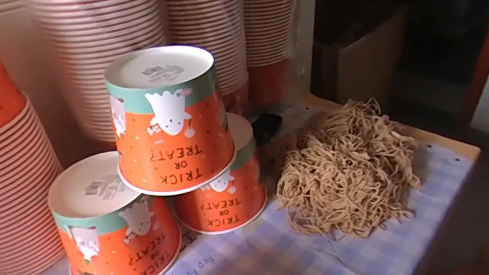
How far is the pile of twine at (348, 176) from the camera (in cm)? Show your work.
Edges: (277, 183), (421, 183)
Real size: about 25.4 cm
Apparent size = 421 - 277 = 144 px
Focal length: about 350 px
Depth = focal length * real size / apparent size = 350 * 25.4 / 144 = 61.7 cm
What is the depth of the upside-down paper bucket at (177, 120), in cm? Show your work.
Edges: (161, 46), (183, 193)
Real size: about 19.3 cm
Apparent size = sqrt((183 - 161)^2 + (193 - 46)^2) = 149 px
Depth = focal length * real size / apparent size = 350 * 19.3 / 149 = 45.3 cm
